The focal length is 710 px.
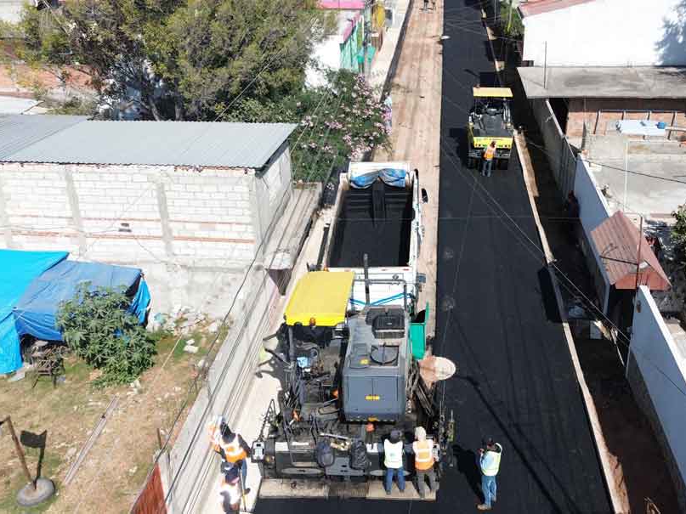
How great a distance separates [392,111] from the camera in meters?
36.6

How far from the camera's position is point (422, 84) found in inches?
1651

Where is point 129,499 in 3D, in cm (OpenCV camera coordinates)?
(-407, 465, 1410)

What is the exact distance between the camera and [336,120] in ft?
96.2

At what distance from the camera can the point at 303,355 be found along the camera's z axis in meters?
15.0

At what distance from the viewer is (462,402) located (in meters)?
16.1

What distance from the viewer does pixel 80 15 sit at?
24.7 meters

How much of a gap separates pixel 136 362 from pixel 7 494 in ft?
13.9

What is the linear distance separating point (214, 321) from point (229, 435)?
7.21m

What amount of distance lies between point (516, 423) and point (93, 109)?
72.7 ft

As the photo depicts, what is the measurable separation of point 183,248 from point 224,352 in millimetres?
5188

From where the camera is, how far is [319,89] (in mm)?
31479

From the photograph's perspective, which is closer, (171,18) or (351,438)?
(351,438)

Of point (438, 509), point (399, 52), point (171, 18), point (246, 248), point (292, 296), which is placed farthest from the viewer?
point (399, 52)

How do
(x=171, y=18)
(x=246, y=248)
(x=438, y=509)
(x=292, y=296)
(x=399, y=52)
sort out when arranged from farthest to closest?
1. (x=399, y=52)
2. (x=171, y=18)
3. (x=246, y=248)
4. (x=292, y=296)
5. (x=438, y=509)

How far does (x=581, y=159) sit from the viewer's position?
23.2 metres

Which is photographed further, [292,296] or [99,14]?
[99,14]

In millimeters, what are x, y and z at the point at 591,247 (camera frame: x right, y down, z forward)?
(7484, -283, 21006)

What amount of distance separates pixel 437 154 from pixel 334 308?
1772 centimetres

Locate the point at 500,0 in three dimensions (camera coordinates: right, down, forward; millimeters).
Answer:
(12488, -20393, 55864)

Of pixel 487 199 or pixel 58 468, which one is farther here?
pixel 487 199

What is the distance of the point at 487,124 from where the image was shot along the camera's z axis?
30.0m

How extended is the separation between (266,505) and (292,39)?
19.8 metres
